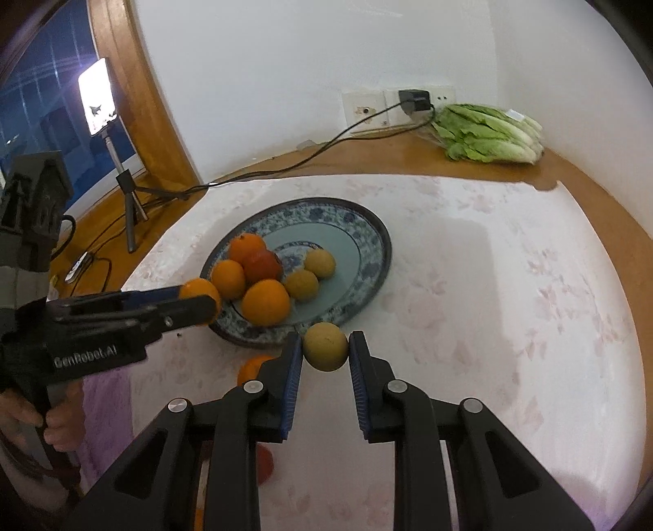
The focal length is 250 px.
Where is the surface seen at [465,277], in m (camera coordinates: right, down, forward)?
(0.111, 0.002, 0.180)

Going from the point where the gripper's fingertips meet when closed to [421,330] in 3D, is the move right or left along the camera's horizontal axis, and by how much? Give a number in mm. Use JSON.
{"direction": "right", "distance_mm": 64}

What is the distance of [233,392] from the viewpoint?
2.88 inches

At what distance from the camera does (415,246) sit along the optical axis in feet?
0.70

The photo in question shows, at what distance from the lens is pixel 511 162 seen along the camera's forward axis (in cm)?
29.6

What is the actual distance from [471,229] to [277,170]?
33.9cm

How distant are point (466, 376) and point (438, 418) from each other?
0.09 m

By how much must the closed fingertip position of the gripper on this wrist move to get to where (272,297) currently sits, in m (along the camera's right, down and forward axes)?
(-0.038, -0.021, 0.039)

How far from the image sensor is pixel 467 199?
24.5 centimetres

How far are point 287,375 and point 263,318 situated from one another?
3.51 inches

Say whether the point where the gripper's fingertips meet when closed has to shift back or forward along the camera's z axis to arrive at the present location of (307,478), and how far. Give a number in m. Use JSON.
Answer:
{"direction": "back", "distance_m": 0.019}

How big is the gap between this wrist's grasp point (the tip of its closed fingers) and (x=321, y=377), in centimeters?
4.0

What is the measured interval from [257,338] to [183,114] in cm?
46.2

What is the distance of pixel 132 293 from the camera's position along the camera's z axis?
14.5cm

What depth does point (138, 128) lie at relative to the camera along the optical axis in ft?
1.07

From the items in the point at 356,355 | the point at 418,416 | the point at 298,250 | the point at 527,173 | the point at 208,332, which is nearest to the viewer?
the point at 418,416

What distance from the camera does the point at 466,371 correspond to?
0.13 m

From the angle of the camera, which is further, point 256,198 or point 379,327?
point 256,198

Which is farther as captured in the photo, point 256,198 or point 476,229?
point 256,198

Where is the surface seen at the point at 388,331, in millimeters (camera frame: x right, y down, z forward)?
(42, 39, 167)

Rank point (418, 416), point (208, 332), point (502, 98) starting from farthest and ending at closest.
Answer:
1. point (502, 98)
2. point (208, 332)
3. point (418, 416)

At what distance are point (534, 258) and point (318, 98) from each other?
452mm

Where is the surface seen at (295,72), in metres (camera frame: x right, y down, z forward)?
(-0.059, -0.380, 0.358)

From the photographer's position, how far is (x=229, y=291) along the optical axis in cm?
19.5

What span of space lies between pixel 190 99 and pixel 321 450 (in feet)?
1.81

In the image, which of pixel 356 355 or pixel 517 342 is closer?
pixel 356 355

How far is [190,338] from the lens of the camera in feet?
0.64
